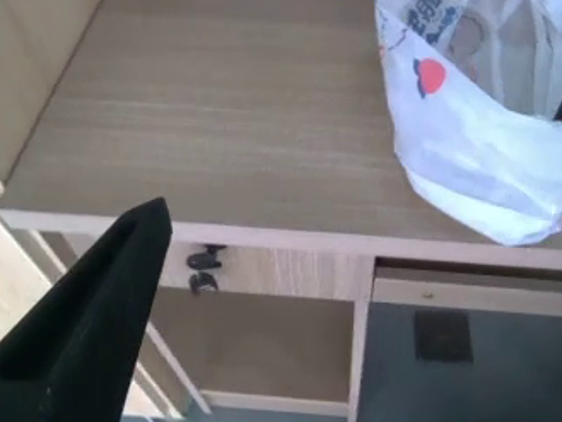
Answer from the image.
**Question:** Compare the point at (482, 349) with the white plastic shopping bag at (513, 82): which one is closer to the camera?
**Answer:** the white plastic shopping bag at (513, 82)

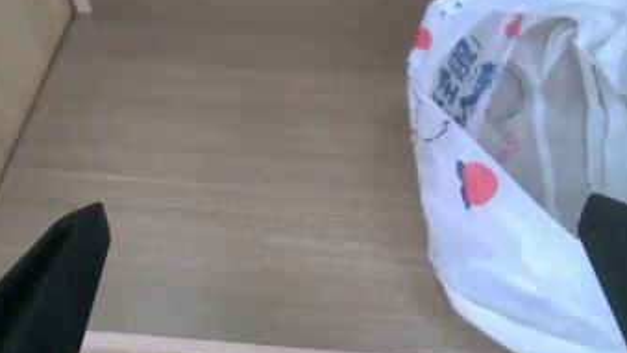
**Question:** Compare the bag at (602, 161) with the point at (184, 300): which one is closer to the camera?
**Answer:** the point at (184, 300)

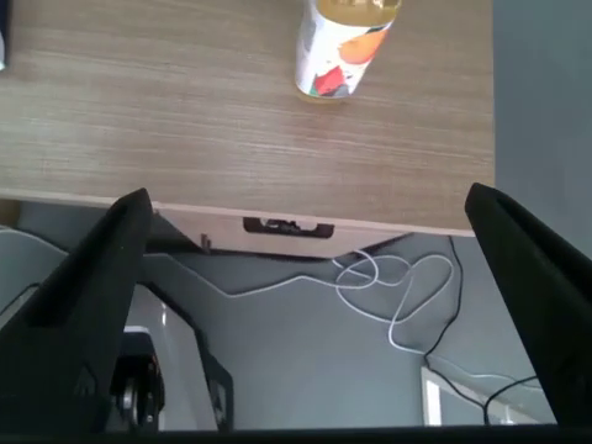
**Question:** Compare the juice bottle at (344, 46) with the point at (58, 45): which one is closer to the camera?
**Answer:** the juice bottle at (344, 46)

